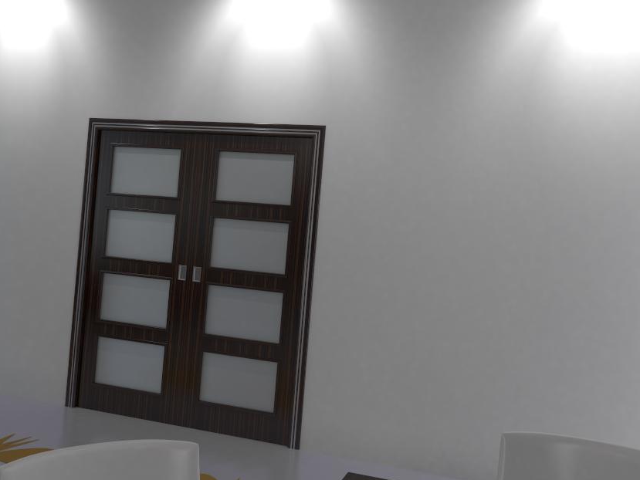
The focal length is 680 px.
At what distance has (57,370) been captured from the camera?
489cm

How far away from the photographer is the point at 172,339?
4.65 metres

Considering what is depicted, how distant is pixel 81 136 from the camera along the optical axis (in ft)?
15.9

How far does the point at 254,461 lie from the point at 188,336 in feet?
3.22

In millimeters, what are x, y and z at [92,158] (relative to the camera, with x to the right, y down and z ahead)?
(-1619, -579, 4824)

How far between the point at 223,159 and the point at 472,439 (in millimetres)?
2359

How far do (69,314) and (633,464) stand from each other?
3.89m

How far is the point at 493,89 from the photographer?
13.3 feet

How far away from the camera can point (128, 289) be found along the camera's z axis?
15.7 feet

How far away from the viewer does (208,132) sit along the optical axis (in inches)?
180

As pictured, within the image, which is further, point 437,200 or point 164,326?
point 164,326

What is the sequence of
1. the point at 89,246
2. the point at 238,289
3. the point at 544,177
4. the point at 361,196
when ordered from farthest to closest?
the point at 89,246
the point at 238,289
the point at 361,196
the point at 544,177

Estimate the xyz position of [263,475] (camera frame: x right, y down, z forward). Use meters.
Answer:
(-0.32, 1.32, 3.86)

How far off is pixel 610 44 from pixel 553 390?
1981mm

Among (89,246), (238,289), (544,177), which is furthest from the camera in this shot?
(89,246)

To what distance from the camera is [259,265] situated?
14.7 feet

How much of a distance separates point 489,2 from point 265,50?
143cm

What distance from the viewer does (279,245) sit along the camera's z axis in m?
4.46

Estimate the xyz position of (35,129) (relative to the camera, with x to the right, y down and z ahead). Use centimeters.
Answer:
(-209, -81, 497)

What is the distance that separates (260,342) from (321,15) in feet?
7.03

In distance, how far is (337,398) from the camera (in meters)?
4.30

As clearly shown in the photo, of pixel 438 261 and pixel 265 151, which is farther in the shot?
pixel 265 151

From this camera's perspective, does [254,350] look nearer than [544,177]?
No
